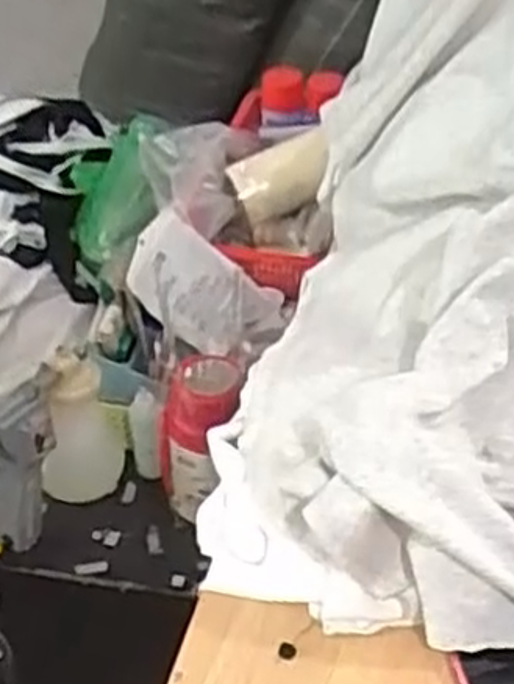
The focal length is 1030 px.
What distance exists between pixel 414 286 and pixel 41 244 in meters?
0.999

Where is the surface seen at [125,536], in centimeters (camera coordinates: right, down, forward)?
(-15.6, 23.1, 120.3)

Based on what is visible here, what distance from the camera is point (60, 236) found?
1.702 m

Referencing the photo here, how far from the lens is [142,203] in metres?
1.565

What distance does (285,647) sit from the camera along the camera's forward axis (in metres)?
0.662

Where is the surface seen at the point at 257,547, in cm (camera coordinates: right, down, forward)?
(0.0, 14.5, 71.3)

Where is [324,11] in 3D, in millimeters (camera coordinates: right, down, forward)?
(163, -783, 2566)

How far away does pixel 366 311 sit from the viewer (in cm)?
86.7

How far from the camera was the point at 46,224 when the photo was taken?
170.1 cm

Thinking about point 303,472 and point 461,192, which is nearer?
point 303,472

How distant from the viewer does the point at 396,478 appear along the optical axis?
24.15 inches

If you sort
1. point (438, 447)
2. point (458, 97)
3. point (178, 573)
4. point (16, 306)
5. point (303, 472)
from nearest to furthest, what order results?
point (438, 447) < point (303, 472) < point (458, 97) < point (178, 573) < point (16, 306)

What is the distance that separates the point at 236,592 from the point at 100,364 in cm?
60.1

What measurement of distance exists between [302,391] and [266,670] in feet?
0.707

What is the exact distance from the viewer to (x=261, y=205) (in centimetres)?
145.7

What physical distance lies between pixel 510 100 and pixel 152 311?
1.713 feet

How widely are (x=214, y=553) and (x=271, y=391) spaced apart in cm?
13.7

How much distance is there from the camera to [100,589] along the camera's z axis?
1149mm

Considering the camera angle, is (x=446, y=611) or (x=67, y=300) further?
(x=67, y=300)

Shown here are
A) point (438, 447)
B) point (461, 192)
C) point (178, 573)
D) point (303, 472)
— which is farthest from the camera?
point (178, 573)

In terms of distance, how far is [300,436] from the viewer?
72.0cm

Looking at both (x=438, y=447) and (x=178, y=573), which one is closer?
(x=438, y=447)

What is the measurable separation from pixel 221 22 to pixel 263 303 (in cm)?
143.0
